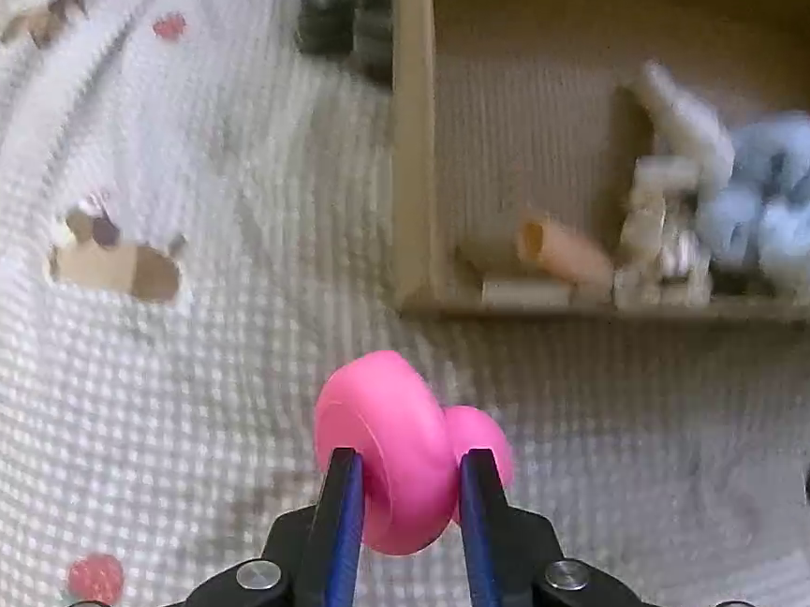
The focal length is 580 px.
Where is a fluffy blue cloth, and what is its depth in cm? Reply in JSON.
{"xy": [783, 219], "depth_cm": 20.8}
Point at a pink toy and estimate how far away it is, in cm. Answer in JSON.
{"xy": [377, 409], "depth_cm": 12.1}
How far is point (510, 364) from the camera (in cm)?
21.4
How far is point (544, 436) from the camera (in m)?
0.207
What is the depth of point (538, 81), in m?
0.254
